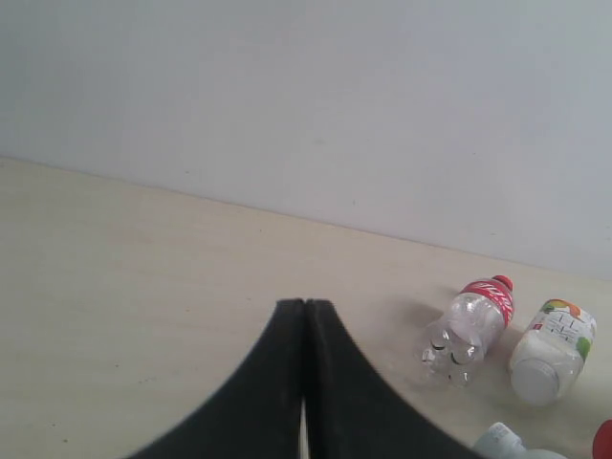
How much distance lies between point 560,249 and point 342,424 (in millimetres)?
843

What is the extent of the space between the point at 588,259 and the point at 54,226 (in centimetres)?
81.4

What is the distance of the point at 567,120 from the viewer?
2.255 ft

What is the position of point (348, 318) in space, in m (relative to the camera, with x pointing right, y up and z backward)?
(0.049, -0.122, -0.519)

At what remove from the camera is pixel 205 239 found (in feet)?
1.935

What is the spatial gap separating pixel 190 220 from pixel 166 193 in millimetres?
81

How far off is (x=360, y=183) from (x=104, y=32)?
15.57 inches

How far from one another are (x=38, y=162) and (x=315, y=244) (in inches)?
15.69

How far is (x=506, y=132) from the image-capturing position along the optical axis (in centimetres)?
68.8

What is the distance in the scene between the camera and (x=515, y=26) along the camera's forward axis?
61.9 cm

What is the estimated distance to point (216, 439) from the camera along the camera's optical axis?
0.202ft

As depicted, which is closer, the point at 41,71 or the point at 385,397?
the point at 385,397

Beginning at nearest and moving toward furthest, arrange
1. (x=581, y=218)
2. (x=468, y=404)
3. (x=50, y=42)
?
(x=468, y=404)
(x=50, y=42)
(x=581, y=218)

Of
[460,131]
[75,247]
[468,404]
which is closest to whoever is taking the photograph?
[468,404]

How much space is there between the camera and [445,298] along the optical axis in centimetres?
61.8

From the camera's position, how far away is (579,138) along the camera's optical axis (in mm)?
702

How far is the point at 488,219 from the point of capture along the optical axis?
756 mm

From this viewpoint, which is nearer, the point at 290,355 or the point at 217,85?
the point at 290,355

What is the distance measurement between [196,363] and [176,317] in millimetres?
60

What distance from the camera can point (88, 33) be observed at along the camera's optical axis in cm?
58.7

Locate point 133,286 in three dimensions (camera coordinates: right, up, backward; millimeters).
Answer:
(-170, -78, -471)

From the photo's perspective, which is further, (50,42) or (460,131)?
(460,131)

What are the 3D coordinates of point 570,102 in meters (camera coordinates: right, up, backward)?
(0.377, 0.149, -0.674)
